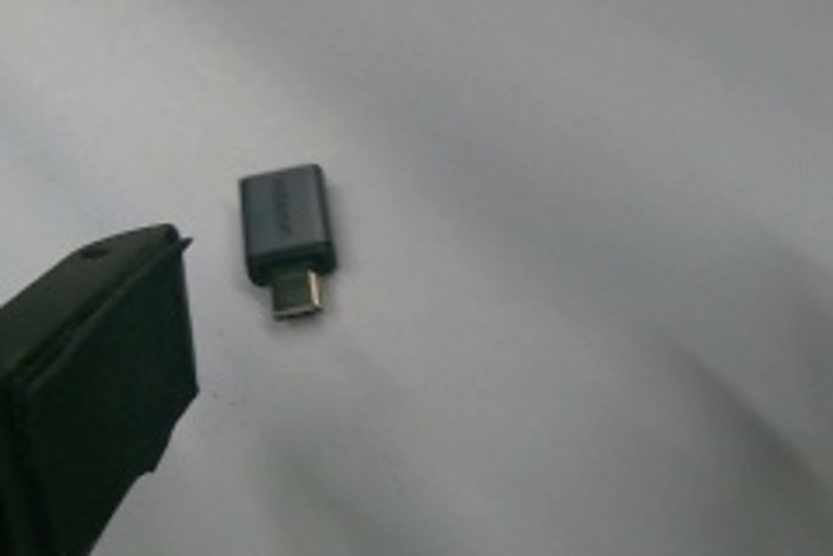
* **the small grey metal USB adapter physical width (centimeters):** 1.4
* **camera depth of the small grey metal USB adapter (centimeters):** 12.9
